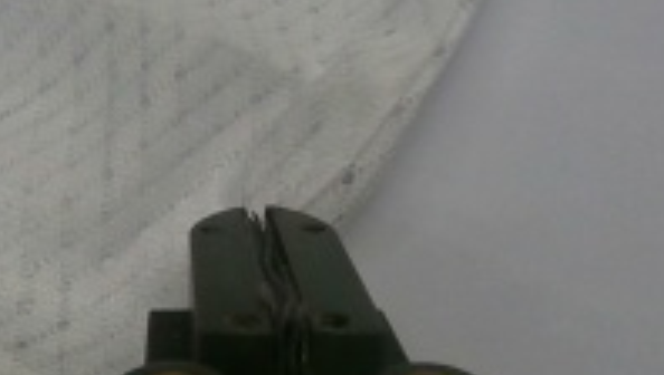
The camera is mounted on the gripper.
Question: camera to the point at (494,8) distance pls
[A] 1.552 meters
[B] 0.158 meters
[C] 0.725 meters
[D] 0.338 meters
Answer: B

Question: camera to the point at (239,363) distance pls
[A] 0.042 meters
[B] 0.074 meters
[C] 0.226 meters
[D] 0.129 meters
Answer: B

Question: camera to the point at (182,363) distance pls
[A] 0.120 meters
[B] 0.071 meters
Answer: B

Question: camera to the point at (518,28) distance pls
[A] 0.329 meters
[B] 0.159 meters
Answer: B

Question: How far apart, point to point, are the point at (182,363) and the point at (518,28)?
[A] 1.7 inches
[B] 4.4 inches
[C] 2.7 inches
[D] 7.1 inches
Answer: B

